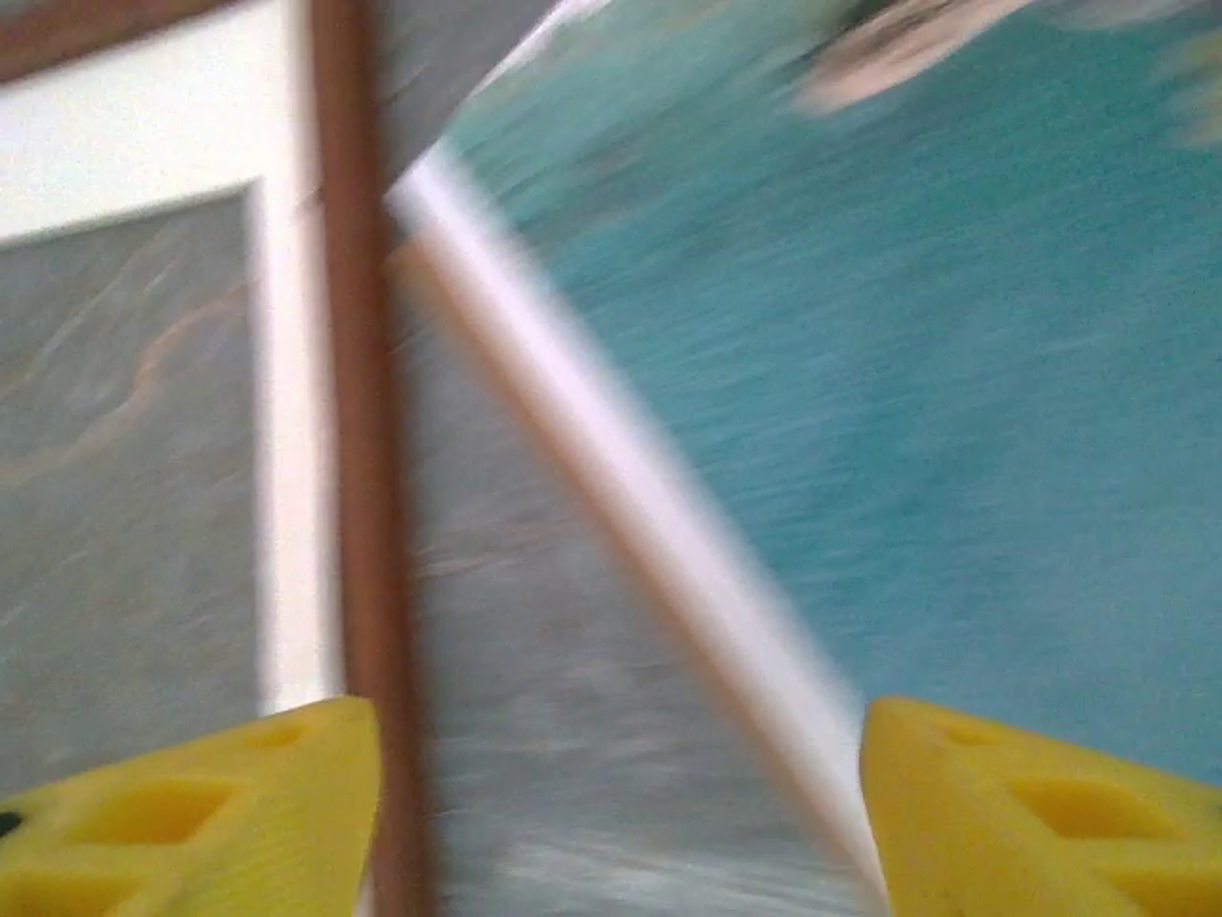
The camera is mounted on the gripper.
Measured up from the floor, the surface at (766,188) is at 0.0 cm.
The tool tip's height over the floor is 8.7 cm.
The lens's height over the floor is 17.3 cm.
